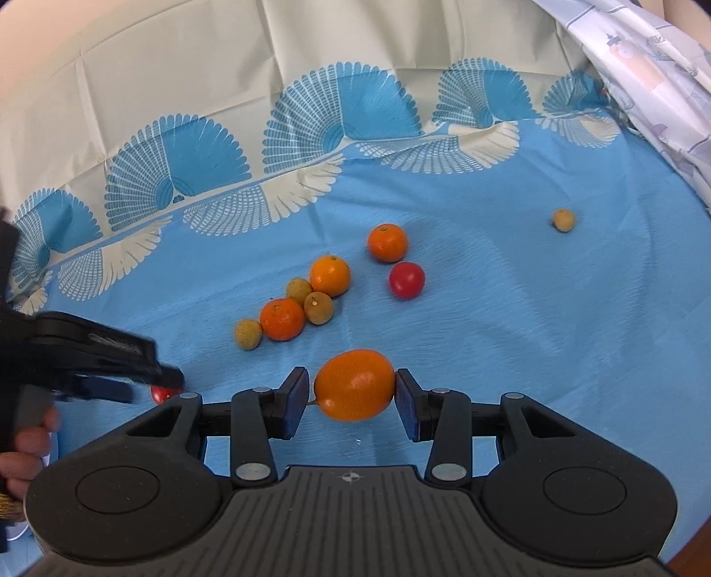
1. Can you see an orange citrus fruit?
yes
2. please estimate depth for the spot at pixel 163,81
37.9 centimetres
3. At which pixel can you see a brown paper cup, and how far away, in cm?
I'd need a view that shows the brown paper cup, and this one doesn't.
